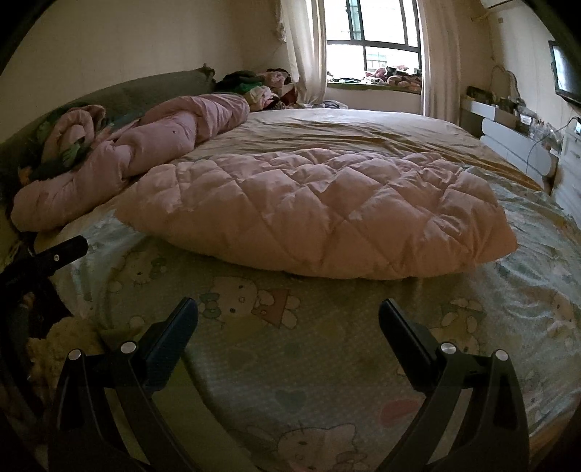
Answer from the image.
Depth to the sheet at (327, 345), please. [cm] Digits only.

19.5

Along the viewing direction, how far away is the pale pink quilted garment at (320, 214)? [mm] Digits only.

233

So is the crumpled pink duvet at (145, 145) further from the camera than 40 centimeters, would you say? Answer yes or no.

Yes.

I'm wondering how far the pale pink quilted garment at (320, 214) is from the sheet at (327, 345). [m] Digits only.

0.133

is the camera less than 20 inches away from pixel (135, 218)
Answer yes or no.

Yes.

